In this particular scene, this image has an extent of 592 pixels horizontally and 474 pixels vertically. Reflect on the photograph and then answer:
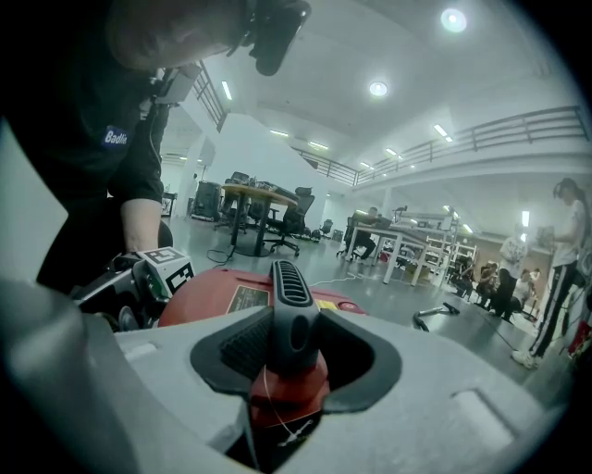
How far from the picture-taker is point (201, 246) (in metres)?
1.393

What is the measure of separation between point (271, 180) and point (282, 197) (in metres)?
2.756

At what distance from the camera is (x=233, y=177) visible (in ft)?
7.192

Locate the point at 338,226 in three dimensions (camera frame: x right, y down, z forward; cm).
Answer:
(198.3, -64.8, 690.6)

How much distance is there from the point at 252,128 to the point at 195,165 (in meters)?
1.976

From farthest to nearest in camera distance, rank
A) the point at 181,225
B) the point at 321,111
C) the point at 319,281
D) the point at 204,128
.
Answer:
the point at 321,111, the point at 204,128, the point at 181,225, the point at 319,281

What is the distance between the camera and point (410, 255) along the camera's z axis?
2.960 metres

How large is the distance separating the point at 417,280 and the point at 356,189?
4.395 metres

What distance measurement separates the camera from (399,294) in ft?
4.376

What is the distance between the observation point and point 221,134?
3.308 metres

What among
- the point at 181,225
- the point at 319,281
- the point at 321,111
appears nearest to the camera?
the point at 319,281

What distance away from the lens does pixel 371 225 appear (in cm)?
248.2

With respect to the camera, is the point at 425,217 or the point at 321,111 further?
the point at 321,111

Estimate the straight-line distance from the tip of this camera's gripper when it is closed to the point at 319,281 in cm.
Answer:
126.4

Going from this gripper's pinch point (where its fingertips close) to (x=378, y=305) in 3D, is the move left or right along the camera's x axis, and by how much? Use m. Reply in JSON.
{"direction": "right", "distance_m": 0.671}

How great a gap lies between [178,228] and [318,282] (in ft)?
7.587

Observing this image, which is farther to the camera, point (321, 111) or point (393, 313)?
point (321, 111)

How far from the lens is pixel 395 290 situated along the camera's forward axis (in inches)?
57.75

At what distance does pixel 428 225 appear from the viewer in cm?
255.8

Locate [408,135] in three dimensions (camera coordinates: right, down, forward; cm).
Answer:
(442.3, -418.7, 400.5)

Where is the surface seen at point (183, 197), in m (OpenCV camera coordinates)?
(-2.912, -1.050, 2.875)

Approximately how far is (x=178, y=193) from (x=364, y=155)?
8.627 meters

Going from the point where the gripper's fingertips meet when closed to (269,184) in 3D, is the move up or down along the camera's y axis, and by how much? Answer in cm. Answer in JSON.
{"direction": "up", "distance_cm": 68.5}

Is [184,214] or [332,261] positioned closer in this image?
[332,261]

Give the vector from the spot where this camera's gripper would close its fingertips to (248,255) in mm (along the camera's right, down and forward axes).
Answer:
(-568, 128, 1429)

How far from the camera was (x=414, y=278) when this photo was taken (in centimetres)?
179.6

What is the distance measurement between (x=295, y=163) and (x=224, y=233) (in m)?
2.970
